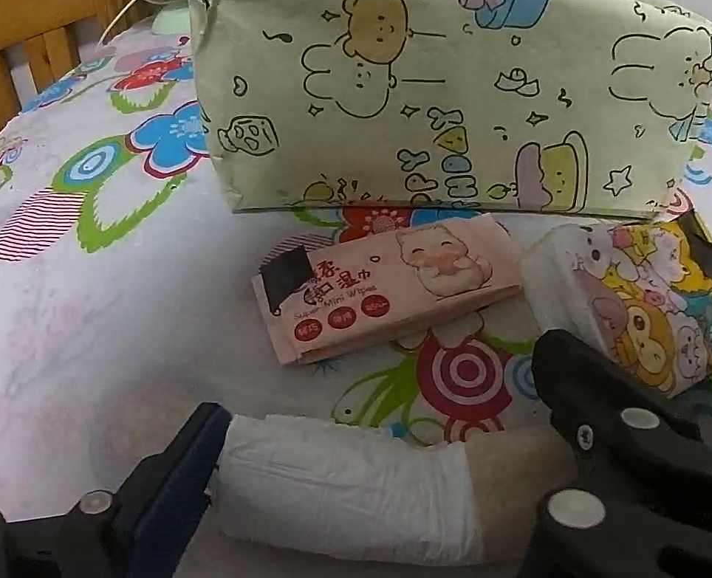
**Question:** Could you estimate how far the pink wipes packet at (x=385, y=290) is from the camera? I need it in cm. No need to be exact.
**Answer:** 14 cm

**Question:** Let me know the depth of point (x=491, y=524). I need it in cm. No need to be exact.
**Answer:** 8 cm

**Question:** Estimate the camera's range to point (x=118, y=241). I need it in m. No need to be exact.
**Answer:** 0.18 m

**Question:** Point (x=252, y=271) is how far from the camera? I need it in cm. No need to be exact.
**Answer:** 16 cm

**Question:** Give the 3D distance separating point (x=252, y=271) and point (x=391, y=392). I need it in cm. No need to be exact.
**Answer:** 7 cm

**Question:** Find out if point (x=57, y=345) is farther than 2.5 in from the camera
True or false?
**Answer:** true

